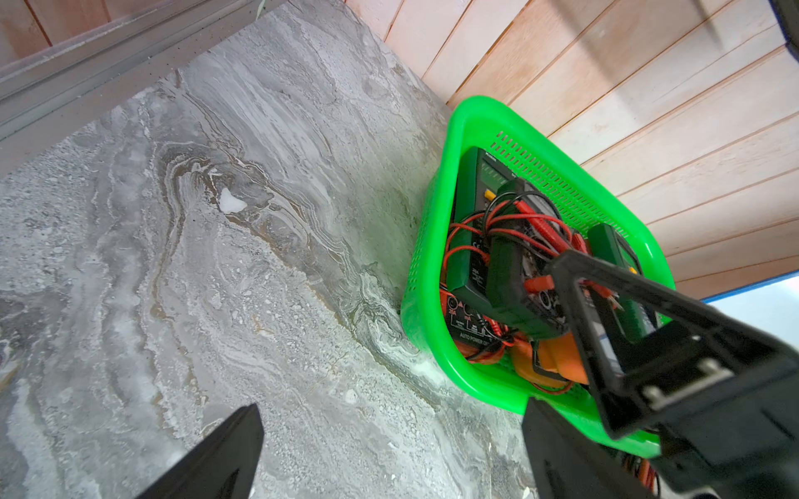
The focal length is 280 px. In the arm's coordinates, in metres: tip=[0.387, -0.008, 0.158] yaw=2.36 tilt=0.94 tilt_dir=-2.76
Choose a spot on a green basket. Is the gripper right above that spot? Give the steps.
Green basket: at (484, 123)
Spot straight below the gripper: (301, 390)
Gap right in the image ≈ 0.135 m
Gap up in the image ≈ 0.230 m
Image right, in the arm's axes = (cos(yaw), sin(yaw)) = (cos(2.36), sin(2.36)) = (-0.710, 0.704)
Image up, in the arm's axes = (-sin(yaw), cos(yaw)) = (-0.704, -0.710)
Move = gap right × image right + gap up × image up = 0.135 × (-0.710, 0.704) + 0.230 × (-0.704, -0.710) = (-0.258, -0.068) m
Goal = tip + move = (0.387, -0.008) + (-0.258, -0.068) = (0.129, -0.076) m
Length of the move = √((-0.258)² + (-0.068)²) = 0.267 m
Lined up (within 0.02 m)? 0.267 ≥ 0.02, so no
